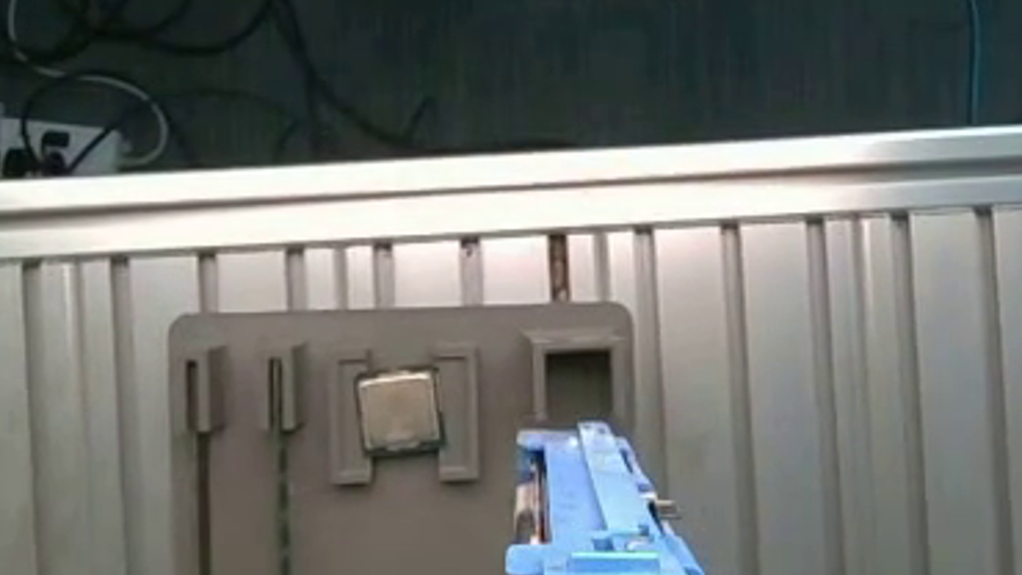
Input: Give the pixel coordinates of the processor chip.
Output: [396, 410]
